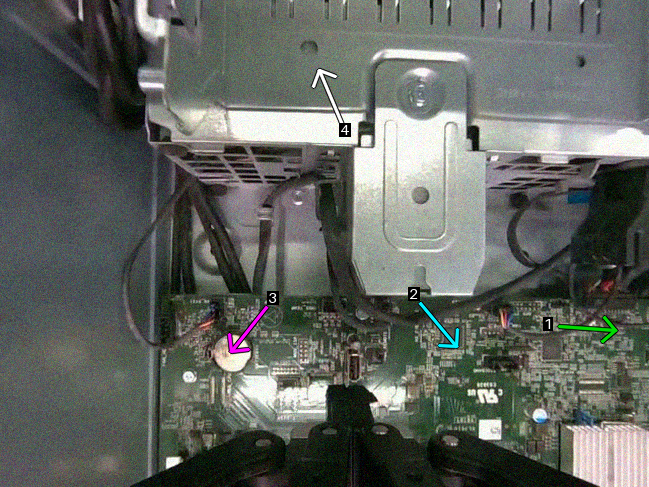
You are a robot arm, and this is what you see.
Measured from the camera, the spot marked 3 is 214 mm away.
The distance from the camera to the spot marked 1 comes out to 230 mm.
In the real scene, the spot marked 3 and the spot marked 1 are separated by 219 mm, point to point.
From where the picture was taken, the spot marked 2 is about 226 mm away.
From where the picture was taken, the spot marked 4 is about 144 mm away.
